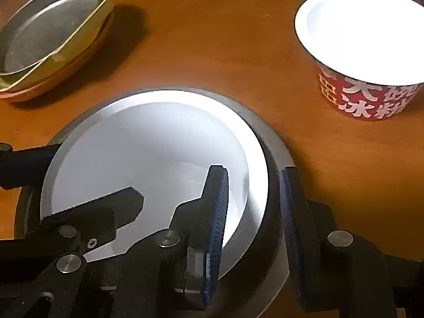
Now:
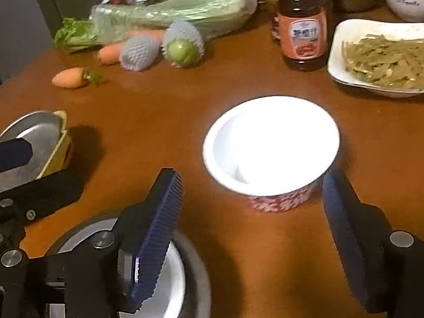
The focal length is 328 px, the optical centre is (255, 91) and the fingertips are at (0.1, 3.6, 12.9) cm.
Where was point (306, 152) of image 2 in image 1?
[415, 53]
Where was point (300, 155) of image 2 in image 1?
[408, 54]
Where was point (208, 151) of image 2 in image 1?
[301, 24]
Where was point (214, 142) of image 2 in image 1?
[308, 15]
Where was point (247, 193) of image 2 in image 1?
[348, 76]
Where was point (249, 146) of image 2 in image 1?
[345, 30]
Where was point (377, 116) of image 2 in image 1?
out of view
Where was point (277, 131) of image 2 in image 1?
[375, 26]
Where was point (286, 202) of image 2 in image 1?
[385, 106]
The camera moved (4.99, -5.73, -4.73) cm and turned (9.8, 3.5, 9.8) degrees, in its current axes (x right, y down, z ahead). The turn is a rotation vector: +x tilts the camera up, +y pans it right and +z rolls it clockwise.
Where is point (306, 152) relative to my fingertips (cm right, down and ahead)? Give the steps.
Same point in image 1: (415, 53)
Lens distortion: too large to triangulate
Depth by eye ≈ 27.2 cm
Right of the camera ≈ 4.3 cm
Down from the camera ≈ 5.2 cm
Offset = (right, down, depth) − fingertips = (4.3, 5.2, 27.2) − (0.1, 3.6, 12.9) = (4.2, 1.6, 14.3) cm
Between the fingers? no
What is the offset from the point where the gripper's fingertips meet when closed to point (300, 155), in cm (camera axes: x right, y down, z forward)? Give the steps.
Same point in image 1: (408, 54)
Lens distortion: too large to triangulate
Depth by eye ≈ 27.6 cm
Right of the camera = (x − centre x) × depth / focal length = (300 − 255) × 27.6 / 328 = 3.8 cm
Down from the camera = (y − centre y) × depth / focal length = (155 − 91) × 27.6 / 328 = 5.4 cm
Offset = (right, down, depth) − fingertips = (3.8, 5.4, 27.6) − (0.1, 3.6, 12.9) = (3.7, 1.8, 14.7) cm
Between the fingers? no
